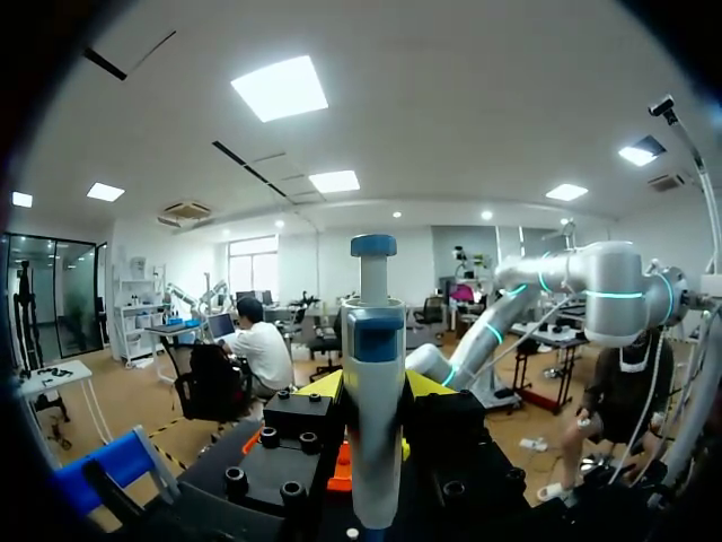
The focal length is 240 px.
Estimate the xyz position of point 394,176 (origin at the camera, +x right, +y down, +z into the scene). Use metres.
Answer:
(0.296, -1.434, 3.018)

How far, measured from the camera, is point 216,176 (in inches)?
90.42

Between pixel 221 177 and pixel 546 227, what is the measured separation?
7.008 metres

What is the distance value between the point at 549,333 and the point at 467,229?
405.2 cm

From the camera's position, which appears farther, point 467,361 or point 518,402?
point 518,402

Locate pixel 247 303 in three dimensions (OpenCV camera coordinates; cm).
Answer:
(-110.9, 18.3, 192.3)

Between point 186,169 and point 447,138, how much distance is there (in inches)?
114.89

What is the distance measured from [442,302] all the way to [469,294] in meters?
0.652

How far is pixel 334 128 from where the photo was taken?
185.0cm

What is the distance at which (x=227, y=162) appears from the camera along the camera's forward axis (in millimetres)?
2043

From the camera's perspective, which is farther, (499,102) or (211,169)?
(211,169)

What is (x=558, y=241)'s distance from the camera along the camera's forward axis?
16.771 ft

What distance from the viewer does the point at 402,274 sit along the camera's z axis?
534.3 cm

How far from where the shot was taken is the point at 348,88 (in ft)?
4.364

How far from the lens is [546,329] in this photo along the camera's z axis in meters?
1.918

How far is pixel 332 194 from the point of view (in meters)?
3.588

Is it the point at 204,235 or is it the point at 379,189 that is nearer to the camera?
the point at 379,189

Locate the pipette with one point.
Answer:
(372, 394)
